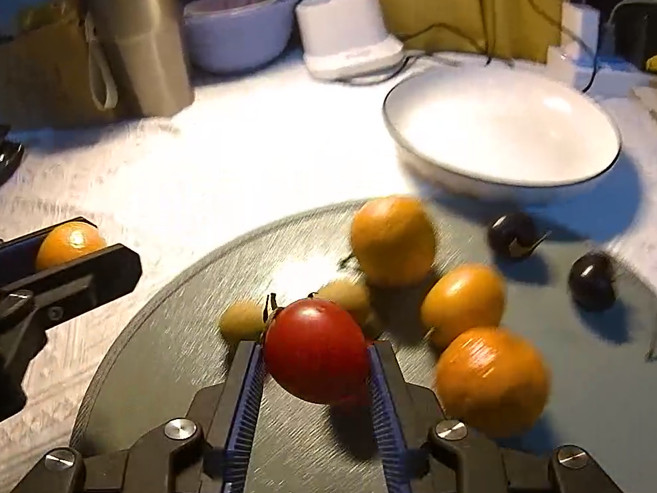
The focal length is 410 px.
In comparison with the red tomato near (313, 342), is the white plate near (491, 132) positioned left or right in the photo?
Right
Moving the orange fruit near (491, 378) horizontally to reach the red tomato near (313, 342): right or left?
Left
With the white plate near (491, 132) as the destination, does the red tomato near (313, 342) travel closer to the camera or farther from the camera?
Farther
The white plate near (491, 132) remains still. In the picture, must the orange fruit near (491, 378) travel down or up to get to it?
Up
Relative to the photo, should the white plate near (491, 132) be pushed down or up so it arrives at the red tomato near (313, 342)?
Down
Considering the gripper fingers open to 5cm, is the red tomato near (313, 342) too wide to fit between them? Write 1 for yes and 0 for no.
0
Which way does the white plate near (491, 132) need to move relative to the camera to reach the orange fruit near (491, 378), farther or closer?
Closer
